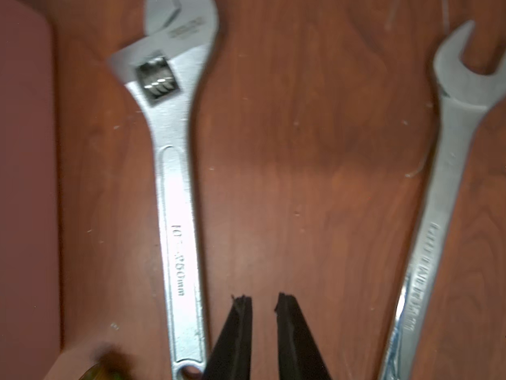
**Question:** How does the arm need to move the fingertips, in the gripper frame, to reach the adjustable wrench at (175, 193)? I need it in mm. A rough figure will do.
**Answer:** Left 56mm, up 1mm, forward 71mm

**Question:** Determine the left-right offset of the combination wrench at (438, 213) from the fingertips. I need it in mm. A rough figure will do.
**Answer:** Right 97mm

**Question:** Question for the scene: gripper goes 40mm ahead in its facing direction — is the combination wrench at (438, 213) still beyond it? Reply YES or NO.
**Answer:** YES

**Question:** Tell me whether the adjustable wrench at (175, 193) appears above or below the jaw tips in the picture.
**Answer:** Above

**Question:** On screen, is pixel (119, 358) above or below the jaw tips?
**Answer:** Below

